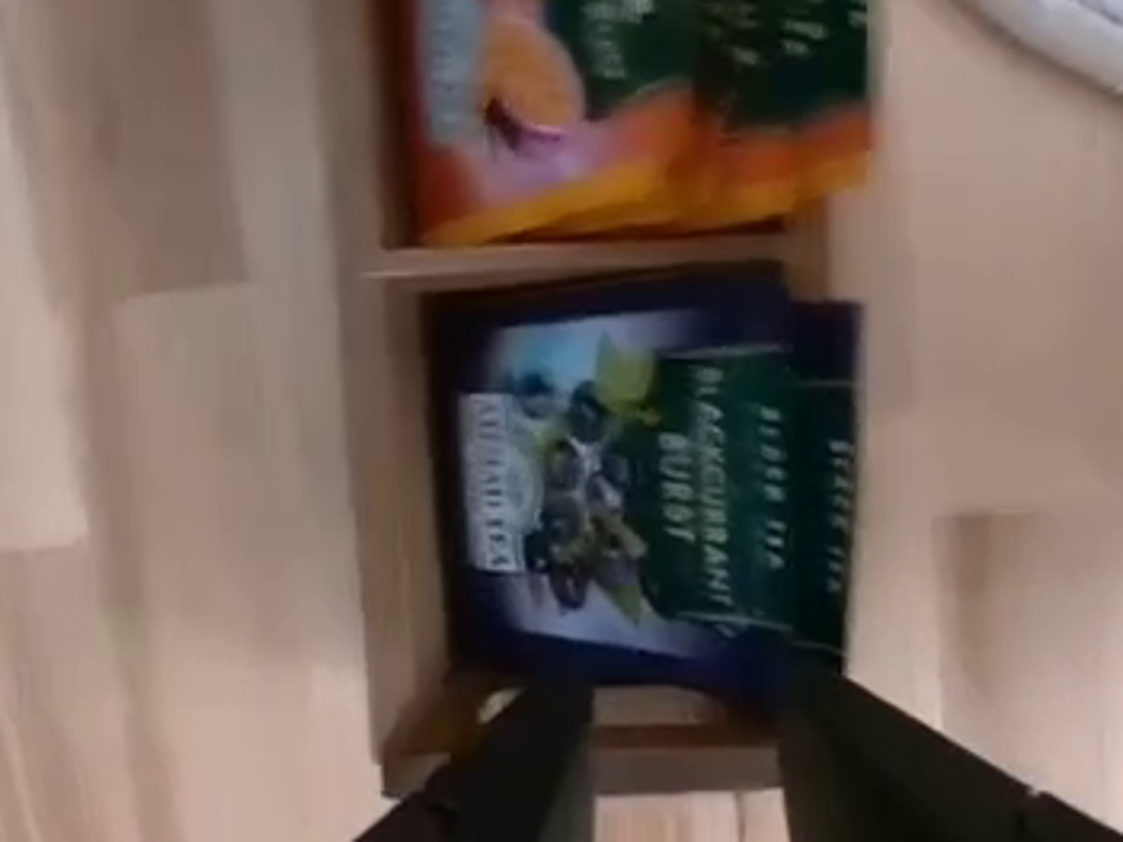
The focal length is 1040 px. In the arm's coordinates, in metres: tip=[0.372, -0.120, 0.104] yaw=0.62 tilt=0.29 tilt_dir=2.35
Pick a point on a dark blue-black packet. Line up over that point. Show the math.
Dark blue-black packet: pixel (651, 494)
Spot straight below the gripper: (685, 611)
Gap right in the picture ≈ -0.006 m
Gap up in the picture ≈ 0.018 m
Picture right, in the arm's axes = (cos(yaw), sin(yaw)) = (cos(0.62), sin(0.62)) = (0.814, 0.581)
Picture up, in the arm's axes = (-sin(yaw), cos(yaw)) = (-0.581, 0.814)
Move = gap right · picture right + gap up · picture up = -0.006 · (0.814, 0.581) + 0.018 · (-0.581, 0.814) = (-0.015, 0.011) m
Target = tip + move = (0.372, -0.120) + (-0.015, 0.011) = (0.357, -0.109) m
Length of the move = √((-0.015)² + 0.011²) = 0.019 m
Lined up before the move (within 0.02 m)? 0.019 < 0.02, so yes
